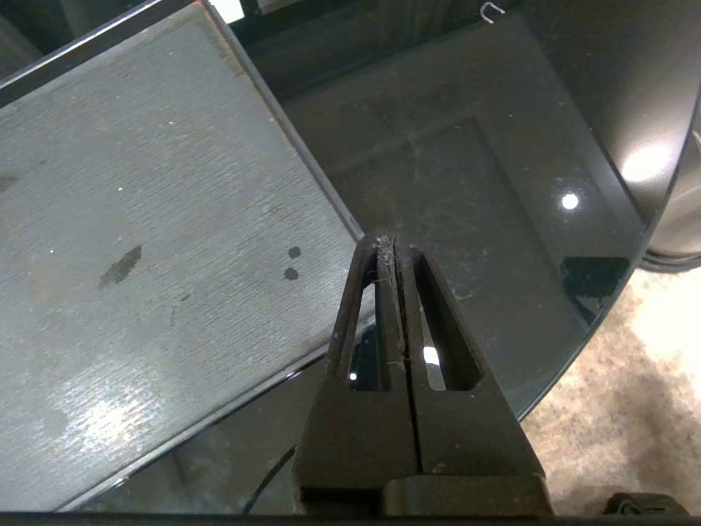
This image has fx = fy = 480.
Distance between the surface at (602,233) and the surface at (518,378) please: 99 millimetres
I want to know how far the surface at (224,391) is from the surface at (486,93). 238 millimetres
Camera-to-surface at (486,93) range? 299 millimetres
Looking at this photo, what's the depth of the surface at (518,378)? 260 millimetres
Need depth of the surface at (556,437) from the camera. 662 millimetres
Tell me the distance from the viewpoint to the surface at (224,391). 259 millimetres
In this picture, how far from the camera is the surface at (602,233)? 277 millimetres
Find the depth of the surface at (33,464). 254 millimetres
